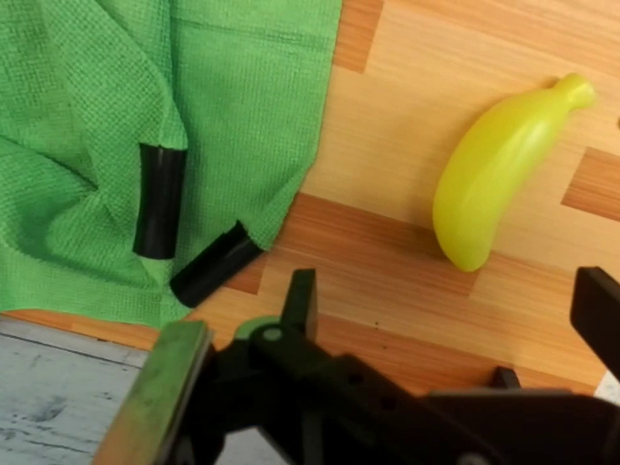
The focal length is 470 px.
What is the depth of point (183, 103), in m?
0.21
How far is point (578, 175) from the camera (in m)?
0.22
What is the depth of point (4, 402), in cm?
19.6
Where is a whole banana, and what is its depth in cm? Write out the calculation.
Location: (503, 181)
Opposite edges: (441, 248), (550, 87)
Apparent span = √((550 − 441)² + (248 − 87)²) = 194 px
Real span ≈ 8.1 cm
Distance = focal length × real span ÷ apparent span = 470 × 8.1 ÷ 194 = 19.6 cm
